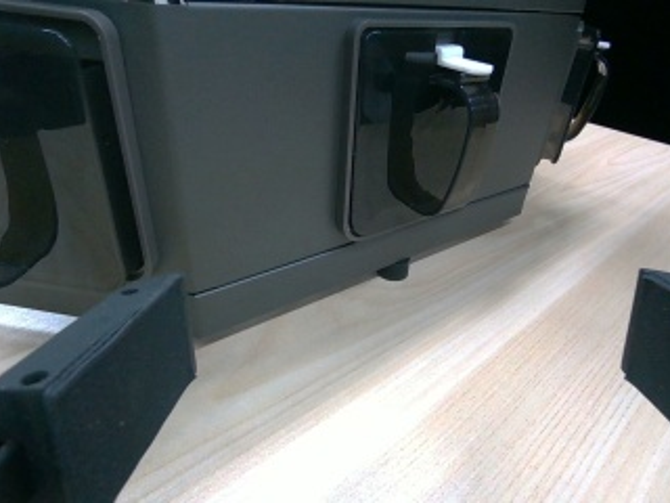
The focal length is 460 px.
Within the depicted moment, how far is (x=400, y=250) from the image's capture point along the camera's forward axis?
0.682ft

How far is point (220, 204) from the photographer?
140mm

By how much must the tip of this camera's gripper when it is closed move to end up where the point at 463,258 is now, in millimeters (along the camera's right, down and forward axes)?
(47, -4, 116)

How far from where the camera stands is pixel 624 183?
0.335 metres

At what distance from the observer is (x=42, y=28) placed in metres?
0.108

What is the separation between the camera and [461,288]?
20.7 cm

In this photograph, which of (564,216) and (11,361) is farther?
(564,216)

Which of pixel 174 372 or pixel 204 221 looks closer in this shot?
pixel 174 372

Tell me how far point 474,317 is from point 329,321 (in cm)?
6.1

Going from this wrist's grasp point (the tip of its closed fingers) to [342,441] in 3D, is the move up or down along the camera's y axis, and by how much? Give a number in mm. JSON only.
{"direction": "down", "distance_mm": 50}

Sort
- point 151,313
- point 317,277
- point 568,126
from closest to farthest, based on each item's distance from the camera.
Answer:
1. point 151,313
2. point 317,277
3. point 568,126

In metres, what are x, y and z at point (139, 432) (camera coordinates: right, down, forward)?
(-0.031, 0.029, 0.075)

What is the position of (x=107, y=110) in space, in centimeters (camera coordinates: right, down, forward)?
(-5.6, -3.5, 11.8)

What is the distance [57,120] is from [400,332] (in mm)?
130

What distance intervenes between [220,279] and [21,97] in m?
0.071

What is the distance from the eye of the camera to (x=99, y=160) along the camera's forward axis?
0.399ft

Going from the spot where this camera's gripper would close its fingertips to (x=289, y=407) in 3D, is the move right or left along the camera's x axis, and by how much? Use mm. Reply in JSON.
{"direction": "left", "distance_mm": 33}

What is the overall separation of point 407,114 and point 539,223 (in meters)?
0.151

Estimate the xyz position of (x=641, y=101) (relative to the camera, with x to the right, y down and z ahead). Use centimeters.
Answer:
(47.1, -23.0, 65.8)

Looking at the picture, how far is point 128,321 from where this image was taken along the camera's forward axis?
72 mm

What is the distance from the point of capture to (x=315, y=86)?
0.140 metres

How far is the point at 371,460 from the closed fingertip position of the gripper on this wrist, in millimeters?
57

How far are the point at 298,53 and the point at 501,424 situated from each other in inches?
5.14

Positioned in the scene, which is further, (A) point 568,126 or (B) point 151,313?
(A) point 568,126

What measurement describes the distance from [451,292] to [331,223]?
0.069 m

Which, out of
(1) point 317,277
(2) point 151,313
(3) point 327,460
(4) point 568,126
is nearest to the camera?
(2) point 151,313

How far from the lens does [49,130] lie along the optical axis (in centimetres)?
12.0
